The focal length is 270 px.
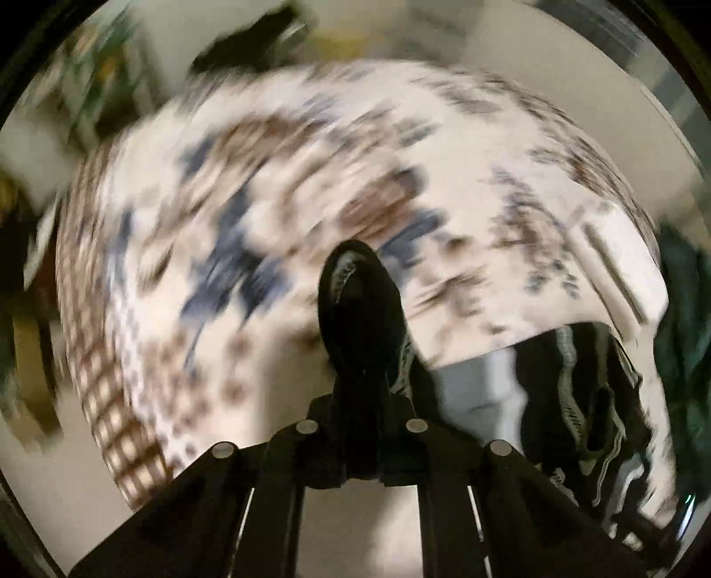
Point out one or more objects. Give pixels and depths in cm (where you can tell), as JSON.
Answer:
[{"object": "bedspread", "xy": [266, 200], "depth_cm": 28.2}, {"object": "pale floor", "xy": [53, 479]}, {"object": "garment", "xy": [360, 293]}]

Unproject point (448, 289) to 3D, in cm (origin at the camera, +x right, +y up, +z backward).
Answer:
(9.4, 0.9, -28.7)

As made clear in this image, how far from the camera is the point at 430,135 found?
0.408 m

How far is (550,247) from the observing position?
1.242 ft

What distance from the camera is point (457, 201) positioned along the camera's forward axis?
349 millimetres

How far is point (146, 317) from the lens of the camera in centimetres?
20.8

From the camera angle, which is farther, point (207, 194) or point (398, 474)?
point (207, 194)

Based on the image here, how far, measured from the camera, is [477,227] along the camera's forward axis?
0.338 meters

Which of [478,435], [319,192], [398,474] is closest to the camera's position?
[398,474]

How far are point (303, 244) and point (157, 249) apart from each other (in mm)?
169

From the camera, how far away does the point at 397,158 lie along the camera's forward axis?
0.356m

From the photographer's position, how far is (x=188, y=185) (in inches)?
10.58

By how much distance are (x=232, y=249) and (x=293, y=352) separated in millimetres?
123

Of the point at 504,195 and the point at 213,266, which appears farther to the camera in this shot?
the point at 504,195

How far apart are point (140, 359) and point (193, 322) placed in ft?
0.237

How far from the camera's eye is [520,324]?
11.58 inches

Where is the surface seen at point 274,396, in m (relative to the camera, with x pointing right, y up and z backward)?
(-0.075, -0.084, -0.214)

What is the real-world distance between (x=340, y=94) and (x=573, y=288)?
1.788ft
